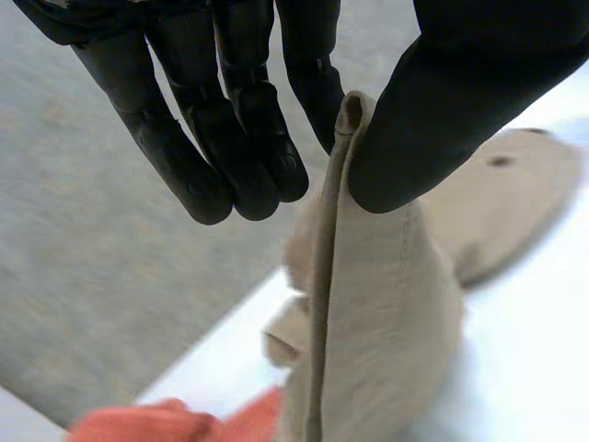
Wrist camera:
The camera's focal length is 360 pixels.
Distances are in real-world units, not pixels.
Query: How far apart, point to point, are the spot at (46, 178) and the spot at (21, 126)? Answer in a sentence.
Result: A straight line from the spot at (46, 178) to the spot at (21, 126) would be 7.4 centimeters long.
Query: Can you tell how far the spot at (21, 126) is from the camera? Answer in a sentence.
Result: Along the camera's viewing axis, the spot at (21, 126) is 49.0 centimeters out.
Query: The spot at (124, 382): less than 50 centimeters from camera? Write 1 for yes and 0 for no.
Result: 0
